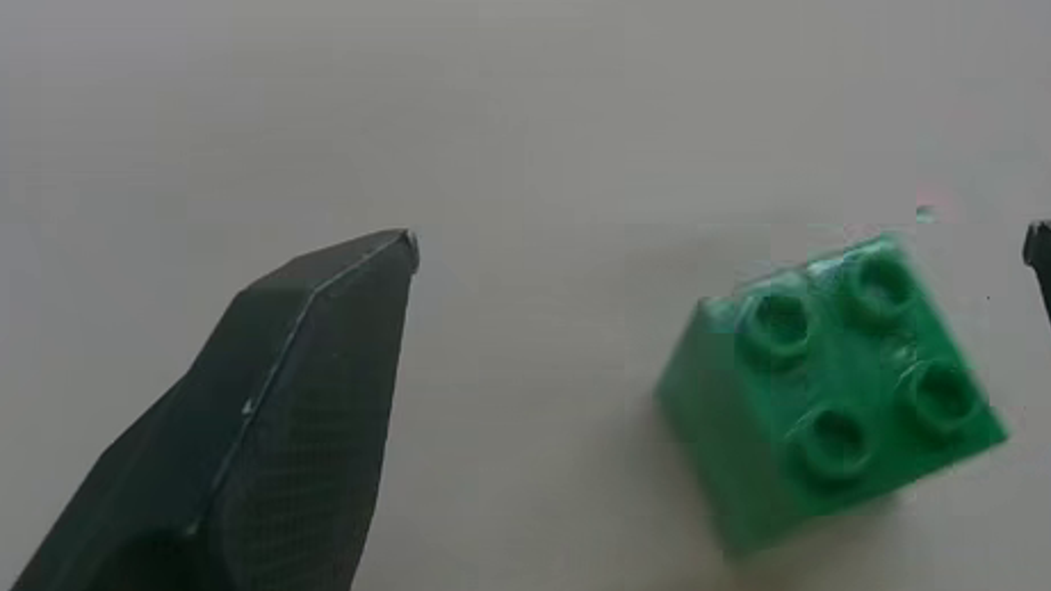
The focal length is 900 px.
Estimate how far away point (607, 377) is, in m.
0.135
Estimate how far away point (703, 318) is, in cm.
11.9
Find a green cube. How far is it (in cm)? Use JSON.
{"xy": [815, 391], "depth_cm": 11.1}
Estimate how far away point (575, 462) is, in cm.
12.8
